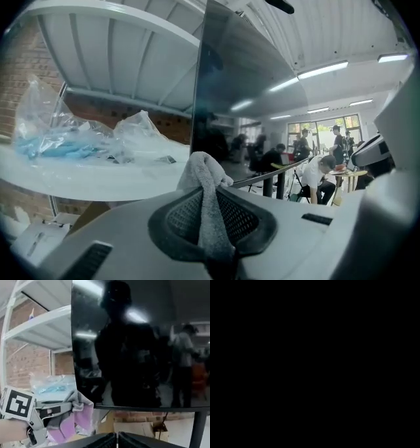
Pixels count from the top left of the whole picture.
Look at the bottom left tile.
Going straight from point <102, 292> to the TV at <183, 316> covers 25.9 centimeters.
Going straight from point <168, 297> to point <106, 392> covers 33.7 centimeters.
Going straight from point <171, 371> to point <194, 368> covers 6.6 centimeters.
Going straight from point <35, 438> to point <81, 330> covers 34.8 centimeters.
